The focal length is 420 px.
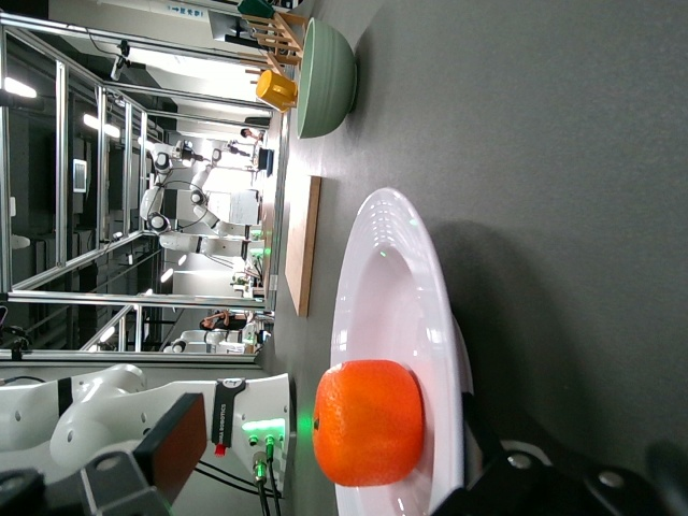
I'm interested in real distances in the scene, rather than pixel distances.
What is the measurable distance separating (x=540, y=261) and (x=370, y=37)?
36.0cm

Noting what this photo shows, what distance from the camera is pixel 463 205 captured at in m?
0.214

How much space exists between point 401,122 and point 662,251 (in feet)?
0.772

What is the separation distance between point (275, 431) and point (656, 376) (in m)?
0.755

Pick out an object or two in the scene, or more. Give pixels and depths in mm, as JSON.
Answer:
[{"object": "orange", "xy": [368, 420], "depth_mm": 214}, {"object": "plate", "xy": [384, 269], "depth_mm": 260}]

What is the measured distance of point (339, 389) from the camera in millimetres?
227

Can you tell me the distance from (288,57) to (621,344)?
1.063m

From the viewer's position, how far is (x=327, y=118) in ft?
1.535

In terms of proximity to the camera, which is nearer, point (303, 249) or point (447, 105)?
point (447, 105)

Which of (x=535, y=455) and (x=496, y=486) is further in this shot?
(x=535, y=455)

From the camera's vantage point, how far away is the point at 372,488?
0.250 meters

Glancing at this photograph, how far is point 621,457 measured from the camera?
11.6cm

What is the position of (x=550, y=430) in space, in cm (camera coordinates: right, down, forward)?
(7.1, 5.9, 14.3)

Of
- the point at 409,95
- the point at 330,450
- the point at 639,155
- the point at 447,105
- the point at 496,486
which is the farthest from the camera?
the point at 409,95

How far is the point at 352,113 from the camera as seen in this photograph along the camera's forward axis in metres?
0.486

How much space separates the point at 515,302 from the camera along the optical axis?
0.168m

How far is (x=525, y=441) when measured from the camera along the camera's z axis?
15.6 centimetres

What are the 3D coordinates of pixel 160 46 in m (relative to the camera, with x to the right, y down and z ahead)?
(-0.829, -0.944, 1.830)
